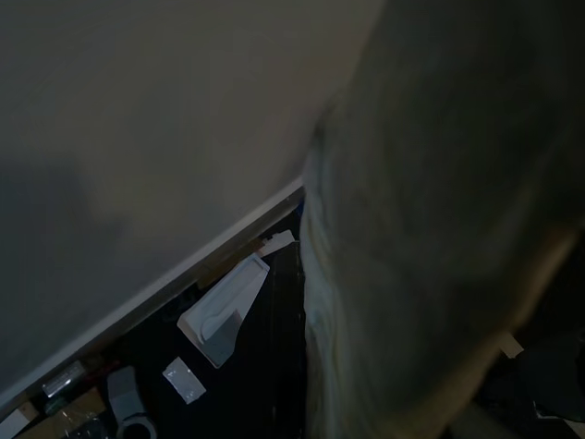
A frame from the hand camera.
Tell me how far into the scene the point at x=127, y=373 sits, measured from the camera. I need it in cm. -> Roughly 56.0 cm.
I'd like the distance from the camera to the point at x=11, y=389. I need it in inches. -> The depth is 19.2 in.
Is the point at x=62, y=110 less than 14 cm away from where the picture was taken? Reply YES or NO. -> NO
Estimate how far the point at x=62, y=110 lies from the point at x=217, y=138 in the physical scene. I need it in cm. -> That's roughly 15.3 cm.
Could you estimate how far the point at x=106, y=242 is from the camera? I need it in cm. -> 37.6 cm or so.
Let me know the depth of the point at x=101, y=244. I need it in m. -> Somewhere near 0.370 m.
